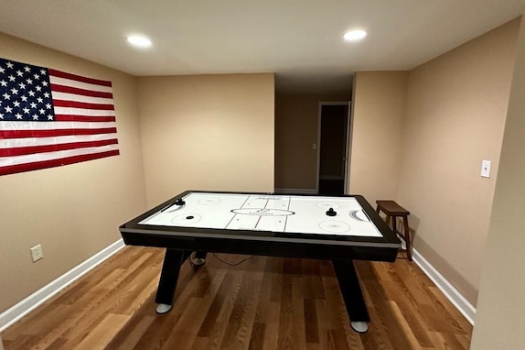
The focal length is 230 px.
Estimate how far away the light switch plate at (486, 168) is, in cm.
171.7
